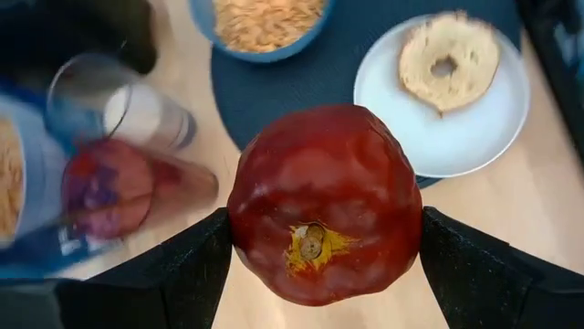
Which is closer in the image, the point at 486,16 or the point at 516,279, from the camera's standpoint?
the point at 516,279

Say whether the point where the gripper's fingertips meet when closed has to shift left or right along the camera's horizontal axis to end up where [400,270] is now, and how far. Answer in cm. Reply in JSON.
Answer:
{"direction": "right", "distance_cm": 2.3}

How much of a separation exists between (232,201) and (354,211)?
0.040 metres

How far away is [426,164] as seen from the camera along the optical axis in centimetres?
34.5

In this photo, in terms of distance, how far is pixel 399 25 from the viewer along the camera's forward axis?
0.370 m

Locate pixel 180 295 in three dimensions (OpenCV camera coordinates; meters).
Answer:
(-0.026, 0.029, 0.067)

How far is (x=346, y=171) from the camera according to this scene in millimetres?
84

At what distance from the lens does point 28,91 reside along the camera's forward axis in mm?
328

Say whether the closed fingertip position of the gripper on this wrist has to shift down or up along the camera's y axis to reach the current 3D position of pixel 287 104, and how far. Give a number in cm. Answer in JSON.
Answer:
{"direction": "up", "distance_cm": 10.2}

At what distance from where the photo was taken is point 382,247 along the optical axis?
88mm

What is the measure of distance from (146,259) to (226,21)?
1.208ft

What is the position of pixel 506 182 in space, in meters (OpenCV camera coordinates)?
(0.248, 0.016, 0.341)

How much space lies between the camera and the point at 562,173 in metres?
0.334

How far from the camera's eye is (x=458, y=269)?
0.079 meters

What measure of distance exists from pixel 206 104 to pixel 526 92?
0.388 meters

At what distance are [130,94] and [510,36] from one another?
16.93 inches

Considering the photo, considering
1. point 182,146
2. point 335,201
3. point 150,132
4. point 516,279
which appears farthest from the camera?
point 182,146

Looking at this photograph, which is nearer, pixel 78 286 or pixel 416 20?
pixel 78 286

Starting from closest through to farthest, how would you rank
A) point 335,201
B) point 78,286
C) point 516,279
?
point 78,286 < point 516,279 < point 335,201

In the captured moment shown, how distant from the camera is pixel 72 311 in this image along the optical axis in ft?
0.127

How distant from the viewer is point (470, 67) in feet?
1.071

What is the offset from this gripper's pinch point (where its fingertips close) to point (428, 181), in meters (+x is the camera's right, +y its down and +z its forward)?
(0.149, -0.003, 0.241)

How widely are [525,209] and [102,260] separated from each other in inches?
21.52

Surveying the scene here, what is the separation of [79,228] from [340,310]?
0.963ft

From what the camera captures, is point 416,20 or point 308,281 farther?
point 416,20

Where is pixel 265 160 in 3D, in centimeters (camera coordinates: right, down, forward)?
(-0.9, -0.2, 9.2)

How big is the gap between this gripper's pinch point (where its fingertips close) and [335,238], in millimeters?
23
